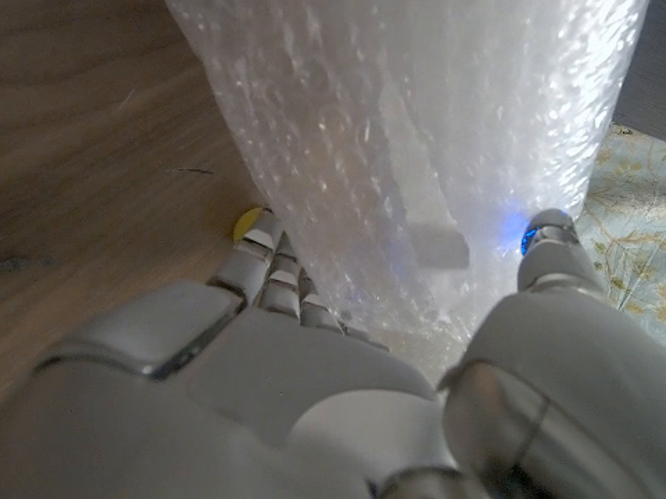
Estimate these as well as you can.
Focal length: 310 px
what depth is the spot at pixel 110,38 at
(in inches)
=> 6.6
How far does the spot at pixel 28,209 lie from the point of view of this shot, in inches?
=> 6.9
how far is it the spot at pixel 126,51 to the spot at pixel 125,125
(in inches)
=> 1.4
Of the spot at pixel 125,125 and the spot at pixel 655,333, is the latter farther from the camera? Return a boolean.
=> True
What is the distance between the camera and the spot at pixel 126,51, in inches?
=> 6.9
How far back from the lens is the spot at pixel 154,60, in inches?
=> 7.3
Distance from camera to the spot at pixel 203,136: does it exceed 4 inches? Return a boolean.
=> True
How far is the spot at pixel 203,136 from the spot at pixel 655,333, in inches?
=> 34.7
